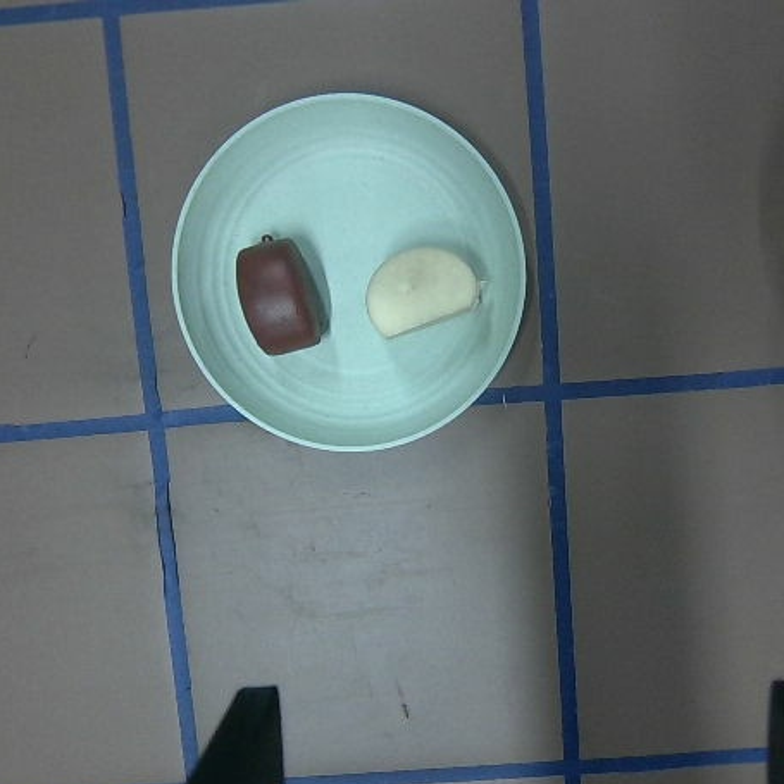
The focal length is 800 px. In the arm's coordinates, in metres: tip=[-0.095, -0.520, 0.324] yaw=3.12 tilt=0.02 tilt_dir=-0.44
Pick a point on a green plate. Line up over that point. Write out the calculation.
Green plate: at (362, 180)
Going straight down, the gripper lands at: (488, 458)
Error right in the image ≈ -0.073 m
Error up in the image ≈ 0.165 m
Image right, in the arm's axes = (cos(yaw), sin(yaw)) = (cos(3.12), sin(3.12)) = (-1.000, 0.022)
Image up, in the arm's axes = (-sin(yaw), cos(yaw)) = (-0.022, -1.000)
Move = error right × image right + error up × image up = -0.073 × (-1.000, 0.022) + 0.165 × (-0.022, -1.000) = (0.069, -0.167) m
Goal = tip + move = (-0.095, -0.520) + (0.069, -0.167) = (-0.026, -0.687) m
Distance to move = √(0.069² + (-0.167)²) = 0.181 m
Lined up before moving (within 0.02 m)? 0.181 ≥ 0.02, so no
